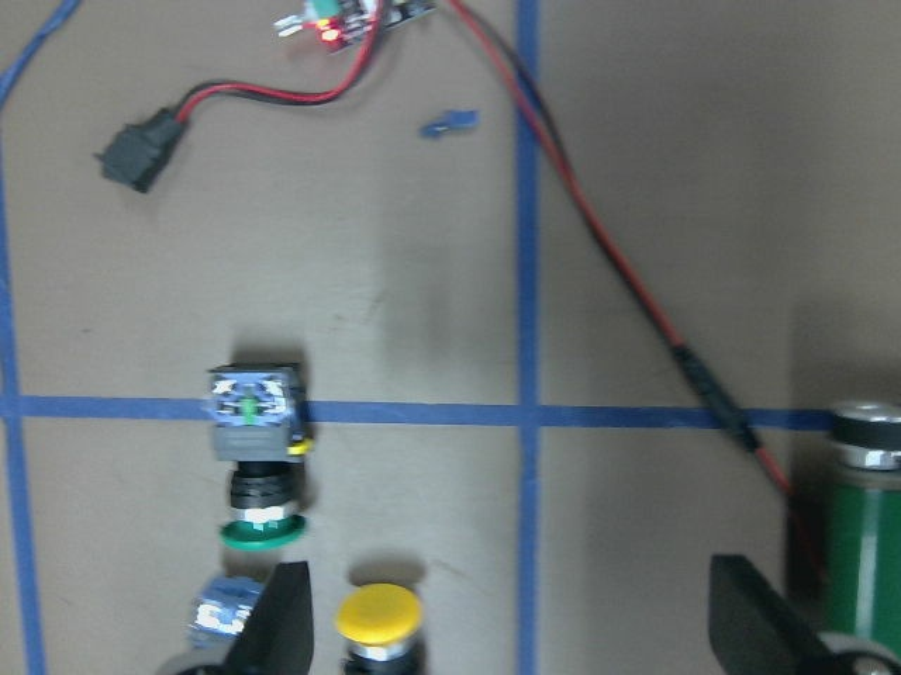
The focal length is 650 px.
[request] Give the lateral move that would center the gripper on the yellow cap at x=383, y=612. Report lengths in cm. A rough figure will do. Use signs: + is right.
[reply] -5
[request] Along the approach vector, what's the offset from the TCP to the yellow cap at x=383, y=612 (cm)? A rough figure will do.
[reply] 13
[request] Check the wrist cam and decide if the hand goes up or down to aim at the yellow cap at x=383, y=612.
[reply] down
